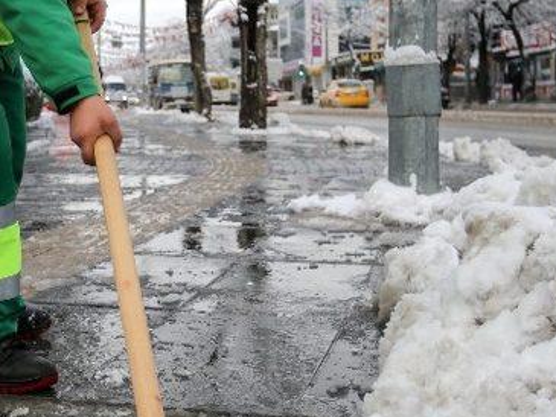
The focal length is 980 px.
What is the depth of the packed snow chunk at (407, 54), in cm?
603.1
